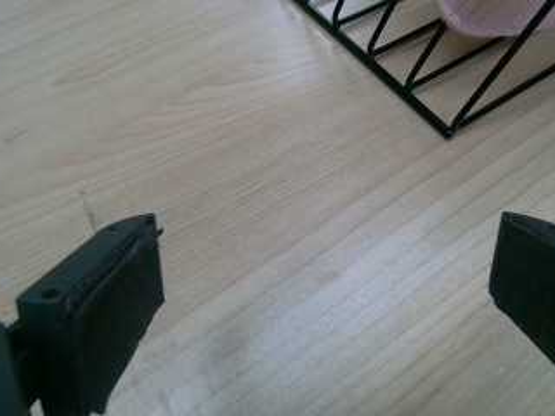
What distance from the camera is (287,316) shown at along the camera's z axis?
144 mm

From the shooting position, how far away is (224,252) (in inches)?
6.25

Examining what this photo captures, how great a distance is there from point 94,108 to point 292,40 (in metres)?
0.117

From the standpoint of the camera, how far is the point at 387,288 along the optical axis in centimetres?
14.6

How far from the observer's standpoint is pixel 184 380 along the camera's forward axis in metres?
0.136

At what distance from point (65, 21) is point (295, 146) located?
0.596 ft

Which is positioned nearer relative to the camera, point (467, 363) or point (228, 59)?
point (467, 363)

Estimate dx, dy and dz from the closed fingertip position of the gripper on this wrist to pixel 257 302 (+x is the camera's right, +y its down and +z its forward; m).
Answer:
(-0.020, 0.030, 0.034)

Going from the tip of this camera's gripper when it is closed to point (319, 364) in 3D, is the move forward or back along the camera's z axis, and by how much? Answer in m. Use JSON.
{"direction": "forward", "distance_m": 0.022}

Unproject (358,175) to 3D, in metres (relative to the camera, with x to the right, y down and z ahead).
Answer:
(0.037, -0.015, 0.172)

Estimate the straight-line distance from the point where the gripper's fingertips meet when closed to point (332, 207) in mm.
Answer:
54

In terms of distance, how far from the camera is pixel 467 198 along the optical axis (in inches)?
6.39

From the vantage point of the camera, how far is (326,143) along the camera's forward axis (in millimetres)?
182

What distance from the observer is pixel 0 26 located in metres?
0.245

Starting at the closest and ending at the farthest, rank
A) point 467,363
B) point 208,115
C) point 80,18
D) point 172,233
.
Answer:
point 467,363 < point 172,233 < point 208,115 < point 80,18

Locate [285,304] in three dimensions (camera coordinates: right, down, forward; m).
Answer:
(0.003, 0.037, 0.147)

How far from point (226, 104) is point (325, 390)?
0.469ft

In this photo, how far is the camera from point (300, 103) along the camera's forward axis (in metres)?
0.195

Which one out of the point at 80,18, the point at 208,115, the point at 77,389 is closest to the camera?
the point at 77,389

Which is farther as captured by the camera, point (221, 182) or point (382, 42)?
point (382, 42)

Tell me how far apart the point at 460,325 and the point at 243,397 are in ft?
0.274

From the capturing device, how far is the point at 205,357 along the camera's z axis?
14.0cm

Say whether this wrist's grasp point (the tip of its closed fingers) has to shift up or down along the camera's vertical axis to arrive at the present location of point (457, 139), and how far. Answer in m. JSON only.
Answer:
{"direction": "up", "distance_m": 0.040}

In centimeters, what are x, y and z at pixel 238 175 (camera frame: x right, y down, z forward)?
(-1.8, -1.5, 17.6)

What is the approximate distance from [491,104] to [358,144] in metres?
0.071

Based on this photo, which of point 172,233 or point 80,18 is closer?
point 172,233

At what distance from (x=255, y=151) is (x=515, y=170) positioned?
0.120 m
